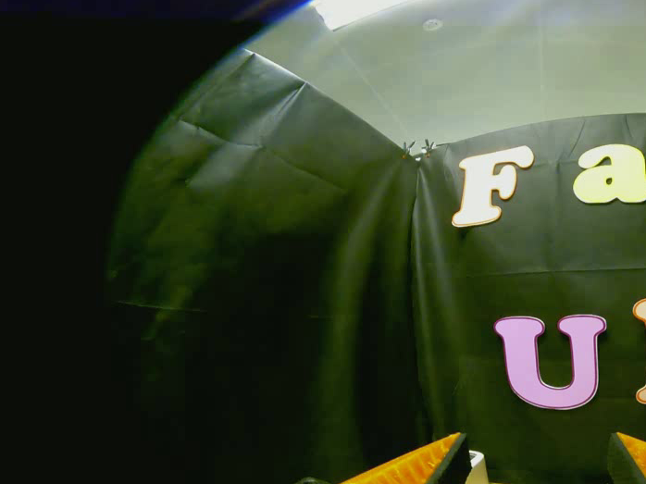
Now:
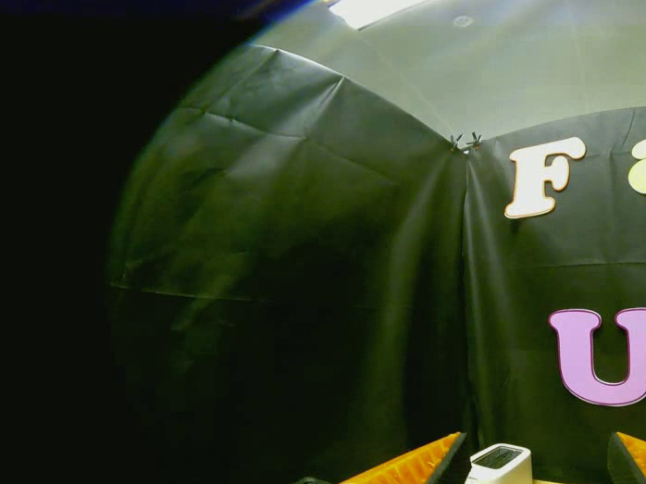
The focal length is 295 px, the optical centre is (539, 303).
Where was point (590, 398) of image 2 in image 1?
[537, 402]
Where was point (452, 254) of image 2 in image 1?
[400, 262]
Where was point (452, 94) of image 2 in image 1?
[410, 99]
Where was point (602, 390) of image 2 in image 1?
[548, 395]
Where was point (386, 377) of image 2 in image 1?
[339, 385]
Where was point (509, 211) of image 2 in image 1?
[456, 219]
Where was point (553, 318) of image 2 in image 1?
[499, 325]
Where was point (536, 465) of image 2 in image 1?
[490, 468]
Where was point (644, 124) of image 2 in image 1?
[593, 133]
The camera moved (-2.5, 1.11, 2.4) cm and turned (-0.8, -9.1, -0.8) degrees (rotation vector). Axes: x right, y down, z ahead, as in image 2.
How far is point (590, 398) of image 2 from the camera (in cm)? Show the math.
In image 1: (537, 402)
Lens distortion: too large to triangulate
Depth ≈ 76.6 cm
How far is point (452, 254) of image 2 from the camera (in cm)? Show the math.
In image 1: (400, 262)
Lens distortion: too large to triangulate
Depth ≈ 95.7 cm
